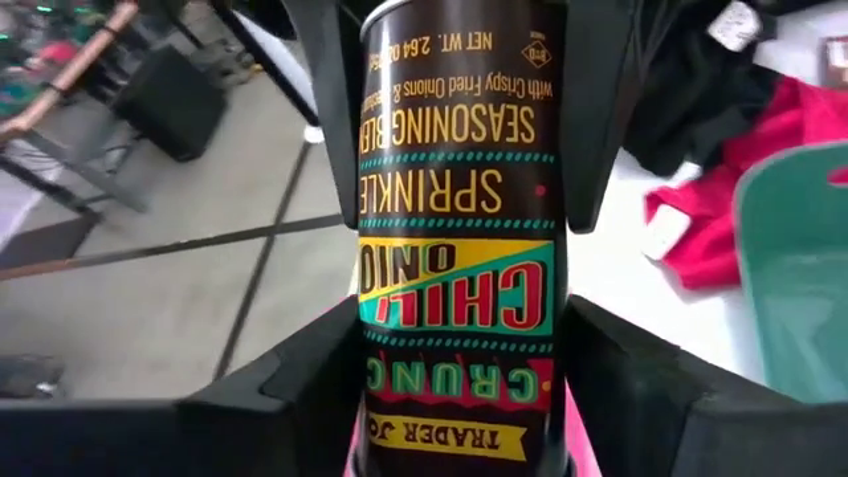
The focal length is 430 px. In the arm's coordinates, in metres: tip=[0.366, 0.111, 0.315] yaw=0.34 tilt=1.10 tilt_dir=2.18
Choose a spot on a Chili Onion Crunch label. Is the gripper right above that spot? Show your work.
Chili Onion Crunch label: at (456, 239)
Spot straight below the gripper: (466, 317)
Offset right in the image ≈ 0.015 m (as if seen from straight overhead; perspective puts the point's pixel left of the landing spot)
Offset up in the image ≈ -0.006 m (as if seen from straight overhead; perspective puts the point's pixel above the landing spot)
Image right, in the arm's axes = (cos(yaw), sin(yaw)) = (cos(0.34), sin(0.34)) = (0.943, 0.333)
Image up, in the arm's axes = (-sin(yaw), cos(yaw)) = (-0.333, 0.943)
Move = offset right × image right + offset up × image up = 0.015 × (0.943, 0.333) + (-0.006) × (-0.333, 0.943) = (0.016, -0.001) m
New position = tip + move = (0.366, 0.111) + (0.016, -0.001) = (0.382, 0.110) m
Distance to move = √(0.016² + (-0.001)²) = 0.016 m
Lined up (within 0.02 m)? 0.016 < 0.02, so yes
